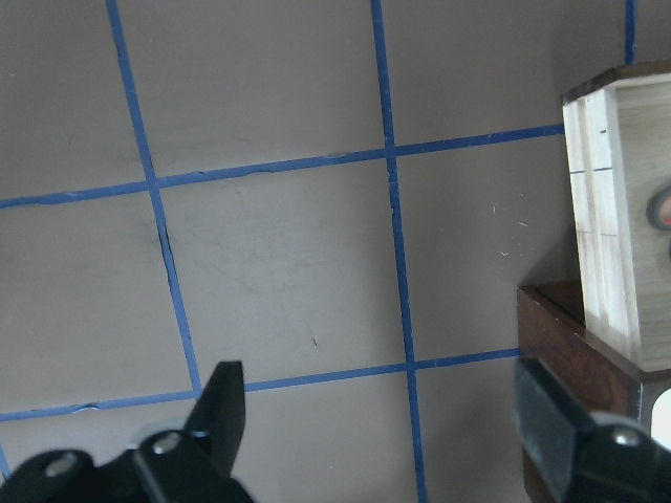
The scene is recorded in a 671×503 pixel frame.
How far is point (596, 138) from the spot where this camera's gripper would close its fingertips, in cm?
29.2

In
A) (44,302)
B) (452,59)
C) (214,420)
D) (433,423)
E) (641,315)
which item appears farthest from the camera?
(433,423)

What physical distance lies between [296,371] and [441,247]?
0.210 meters

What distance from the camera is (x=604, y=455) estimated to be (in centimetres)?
9.3

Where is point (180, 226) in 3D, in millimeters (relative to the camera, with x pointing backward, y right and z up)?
(-501, -167, 24)

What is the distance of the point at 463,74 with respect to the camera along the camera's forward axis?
47.2cm

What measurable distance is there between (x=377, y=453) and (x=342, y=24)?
467 mm

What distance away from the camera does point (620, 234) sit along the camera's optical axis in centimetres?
34.9

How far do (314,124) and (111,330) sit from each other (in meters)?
0.308

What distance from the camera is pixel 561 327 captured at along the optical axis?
1.422 feet

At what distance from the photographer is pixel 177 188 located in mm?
491

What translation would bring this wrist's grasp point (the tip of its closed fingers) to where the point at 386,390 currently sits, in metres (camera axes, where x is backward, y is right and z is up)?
(-0.396, 0.036, -0.120)

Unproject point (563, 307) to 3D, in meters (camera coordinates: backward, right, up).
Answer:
(-0.459, 0.206, -0.054)

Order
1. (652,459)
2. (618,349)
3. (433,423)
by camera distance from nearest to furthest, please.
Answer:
(652,459) < (618,349) < (433,423)

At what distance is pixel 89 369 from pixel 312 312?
254mm

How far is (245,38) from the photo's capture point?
0.458 meters

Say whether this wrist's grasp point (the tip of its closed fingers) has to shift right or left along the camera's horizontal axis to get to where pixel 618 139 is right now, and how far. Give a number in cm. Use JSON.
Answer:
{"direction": "right", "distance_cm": 18.1}

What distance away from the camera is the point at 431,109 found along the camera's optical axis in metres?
0.479

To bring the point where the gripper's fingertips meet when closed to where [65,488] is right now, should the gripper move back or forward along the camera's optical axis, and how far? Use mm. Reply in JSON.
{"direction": "back", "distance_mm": 71}

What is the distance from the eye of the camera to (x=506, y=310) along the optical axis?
536mm

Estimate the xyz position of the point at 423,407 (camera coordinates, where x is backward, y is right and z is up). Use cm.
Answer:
(-56.3, 9.0, -18.0)

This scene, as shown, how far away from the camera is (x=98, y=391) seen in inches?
21.40

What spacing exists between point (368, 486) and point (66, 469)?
55.8cm

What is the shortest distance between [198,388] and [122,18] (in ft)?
1.257

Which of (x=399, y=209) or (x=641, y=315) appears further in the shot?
(x=399, y=209)

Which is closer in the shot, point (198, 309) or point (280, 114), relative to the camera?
point (280, 114)
